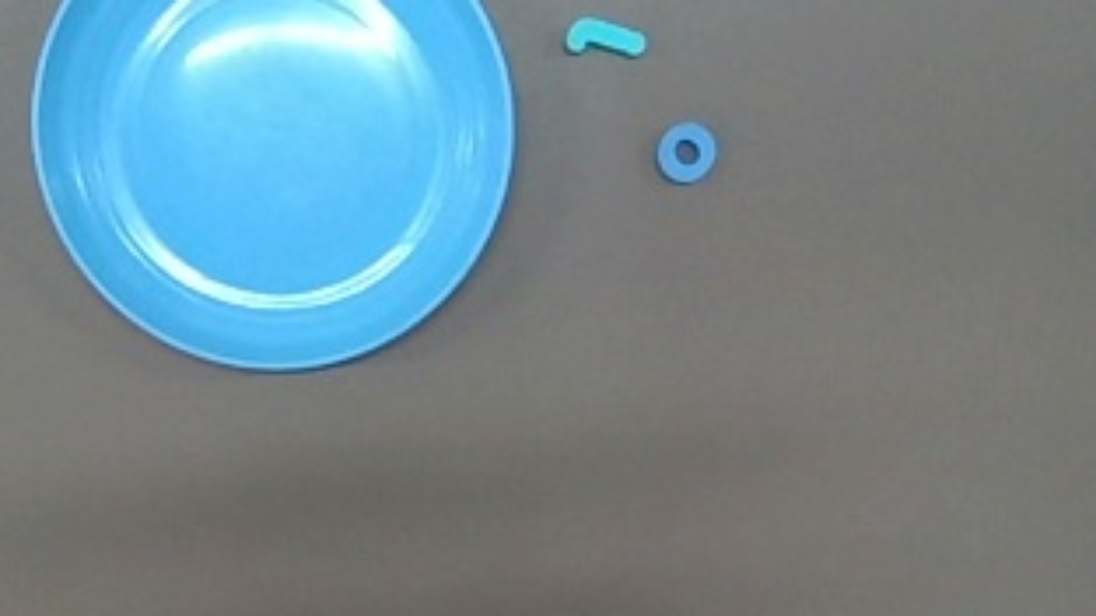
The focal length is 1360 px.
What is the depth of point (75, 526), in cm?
61.0
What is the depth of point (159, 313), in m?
0.58
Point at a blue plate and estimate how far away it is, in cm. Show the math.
Pixel: (274, 92)
Endpoints: (36, 126), (512, 126)
Size in pixels = 512 - 36 = 476 px
Physical size ~ 19.6 cm
Distance from the camera = focal length * physical size / size in pixels = 1360 * 19.6 / 476 = 56.0 cm
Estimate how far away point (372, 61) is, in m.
0.57
